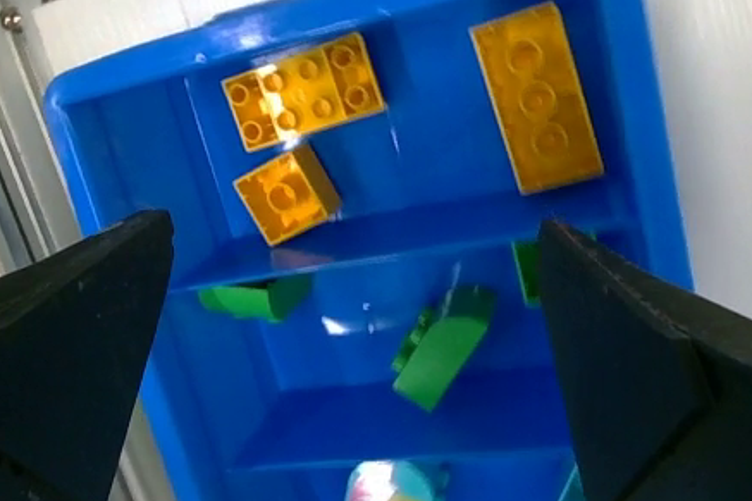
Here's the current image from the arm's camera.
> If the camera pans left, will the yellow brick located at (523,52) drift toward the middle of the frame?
no
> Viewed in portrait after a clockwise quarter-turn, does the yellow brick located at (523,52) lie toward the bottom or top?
bottom
